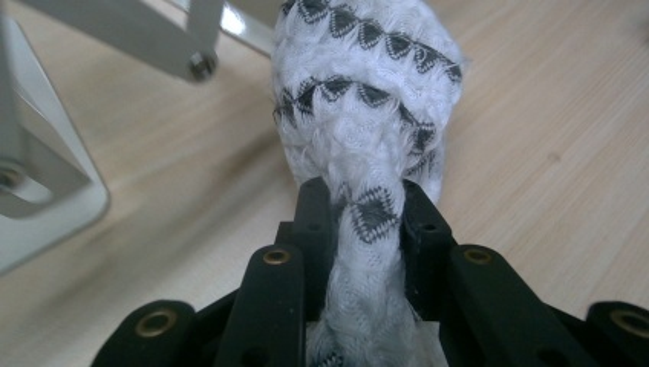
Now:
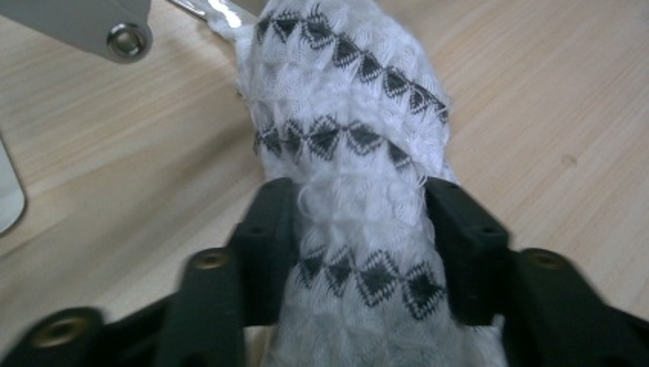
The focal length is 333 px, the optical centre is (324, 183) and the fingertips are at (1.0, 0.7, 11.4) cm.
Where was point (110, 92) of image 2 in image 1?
[166, 103]
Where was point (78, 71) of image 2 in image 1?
[140, 86]
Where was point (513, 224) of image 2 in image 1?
[506, 211]
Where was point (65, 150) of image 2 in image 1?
[133, 153]
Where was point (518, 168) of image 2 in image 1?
[510, 165]
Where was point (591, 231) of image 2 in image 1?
[571, 216]
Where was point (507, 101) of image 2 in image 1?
[501, 107]
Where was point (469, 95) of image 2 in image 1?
[469, 102]
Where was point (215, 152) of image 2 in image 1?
[255, 153]
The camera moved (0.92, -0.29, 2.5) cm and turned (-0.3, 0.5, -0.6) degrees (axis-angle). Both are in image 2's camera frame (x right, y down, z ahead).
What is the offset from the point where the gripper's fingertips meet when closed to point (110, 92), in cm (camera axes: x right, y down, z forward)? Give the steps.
Match in image 1: (166, 103)
Lens distortion: small
Without the rotation = (166, 103) rotated by (0.3, -0.5, 0.6) degrees = (163, 99)
Shift in x = 163 − 110 = 53 px
Pixels from centre = 163 − 324 = -161 px
Depth = (focal length × move right − pixels from centre × move ahead) / shift = (333 × 0.92 − (-161) × 2.5) / 53 = (306.36 − (-402.5)) / 53 = 708.86 / 53 = 13.4 cm
Right of the camera = (x − centre x) × depth / focal length = (110 − 324) × 13.4 / 333 = -8.6 cm
Down from the camera = (y − centre y) × depth / focal length = (92 − 183) × 13.4 / 333 = -3.7 cm
From the fingertips = (right, down, depth) − fingertips = (-8.6, -3.7, 13.4) − (1.0, 0.7, 11.4) = (-9.6, -4.4, 2.0) cm
Between the fingers? no
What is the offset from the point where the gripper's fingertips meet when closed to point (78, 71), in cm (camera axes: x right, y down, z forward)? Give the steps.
Match in image 1: (140, 86)
Lens distortion: small
Without the rotation = (140, 86) rotated by (0.3, -0.5, 0.6) degrees = (137, 82)
Shift in x = 137 − 78 = 59 px
Pixels from centre = 137 − 324 = -187 px
Depth = (focal length × move right − pixels from centre × move ahead) / shift = (333 × 0.92 − (-187) × 2.5) / 59 = (306.36 − (-467.5)) / 59 = 773.86 / 59 = 13.1 cm
Right of the camera ≈ -9.8 cm
Down from the camera ≈ -4.5 cm
From the fingertips = (right, down, depth) − fingertips = (-9.8, -4.5, 13.1) − (1.0, 0.7, 11.4) = (-10.8, -5.2, 1.7) cm
Between the fingers? no
